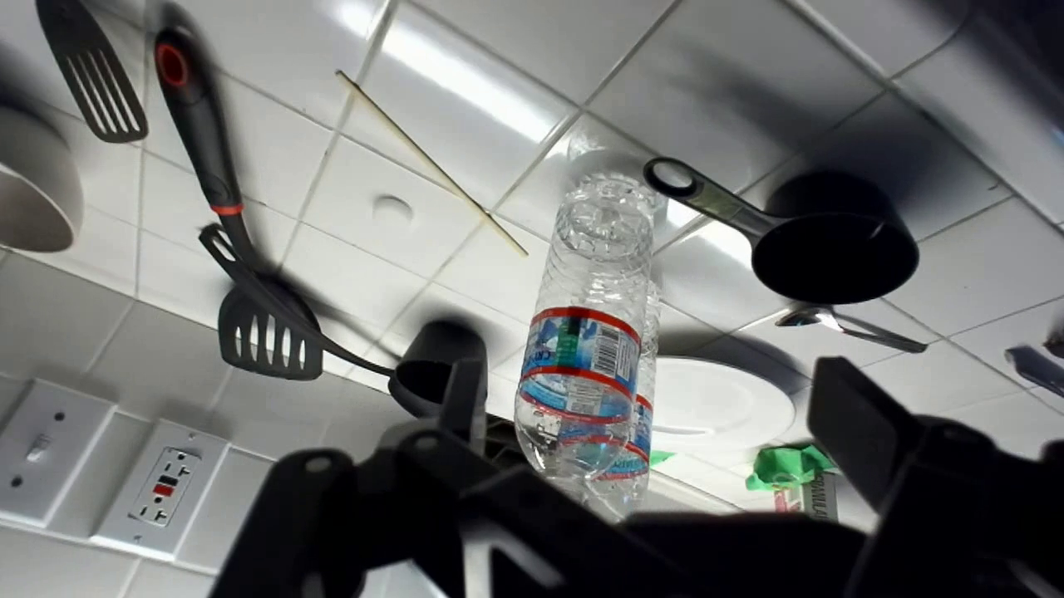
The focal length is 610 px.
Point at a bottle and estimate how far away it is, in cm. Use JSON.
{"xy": [574, 399], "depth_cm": 29.7}
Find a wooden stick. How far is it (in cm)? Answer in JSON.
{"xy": [342, 75], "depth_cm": 34.6}
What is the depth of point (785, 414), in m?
0.549
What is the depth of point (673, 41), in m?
0.297
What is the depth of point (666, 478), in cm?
78.2
